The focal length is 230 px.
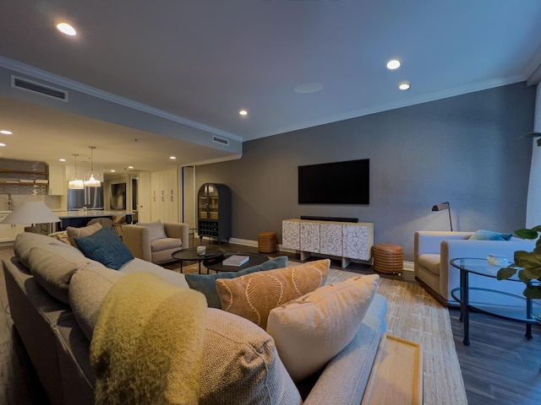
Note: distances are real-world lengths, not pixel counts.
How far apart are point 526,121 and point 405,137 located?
1.34 metres

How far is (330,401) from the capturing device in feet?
2.03

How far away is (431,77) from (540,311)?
274cm

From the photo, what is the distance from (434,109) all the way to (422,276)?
2485 millimetres

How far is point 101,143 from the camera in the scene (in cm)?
449

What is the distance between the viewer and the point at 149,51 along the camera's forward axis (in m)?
2.38

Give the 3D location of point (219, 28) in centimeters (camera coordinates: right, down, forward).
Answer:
(-46, -157, 209)

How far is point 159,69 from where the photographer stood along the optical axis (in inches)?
106

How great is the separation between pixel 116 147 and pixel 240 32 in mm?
3974

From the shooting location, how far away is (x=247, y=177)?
19.1 ft

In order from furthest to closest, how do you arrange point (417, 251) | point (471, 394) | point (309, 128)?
point (309, 128)
point (417, 251)
point (471, 394)

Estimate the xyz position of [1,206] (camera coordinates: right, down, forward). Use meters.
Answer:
(-7.35, 0.10, 6.32)

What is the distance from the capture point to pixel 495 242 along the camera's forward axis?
7.46ft

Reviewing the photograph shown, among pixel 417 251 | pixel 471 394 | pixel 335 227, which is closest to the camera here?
pixel 471 394

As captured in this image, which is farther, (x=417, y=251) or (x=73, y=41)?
(x=417, y=251)

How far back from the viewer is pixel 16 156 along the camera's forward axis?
18.9ft

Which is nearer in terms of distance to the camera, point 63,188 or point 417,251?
point 417,251

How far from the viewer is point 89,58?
8.07 feet

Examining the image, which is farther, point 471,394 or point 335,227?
point 335,227

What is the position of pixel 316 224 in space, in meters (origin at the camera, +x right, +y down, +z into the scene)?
(0.83, 0.40, 4.16)

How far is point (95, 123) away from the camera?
131 inches

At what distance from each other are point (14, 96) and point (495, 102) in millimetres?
5892

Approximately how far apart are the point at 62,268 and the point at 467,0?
3.26 metres
